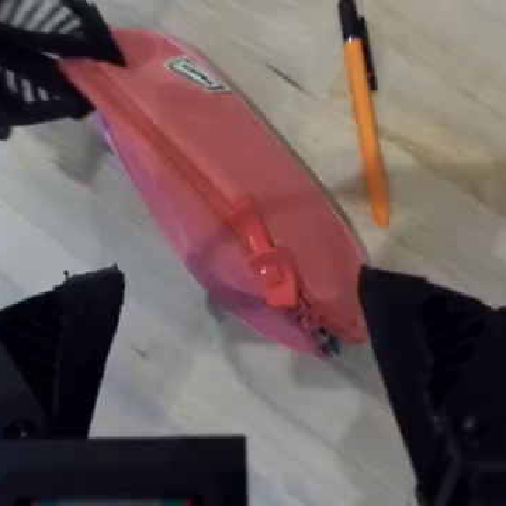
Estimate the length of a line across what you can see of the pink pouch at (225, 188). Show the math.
True size ≈ 18.9 cm
Edge pixels: (121, 50), (338, 339)
Size in pixels = √((338 − 121)² + (339 − 50)²) = 361 px
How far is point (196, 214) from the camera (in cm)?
25.2
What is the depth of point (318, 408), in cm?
33.7
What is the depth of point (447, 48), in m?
0.301
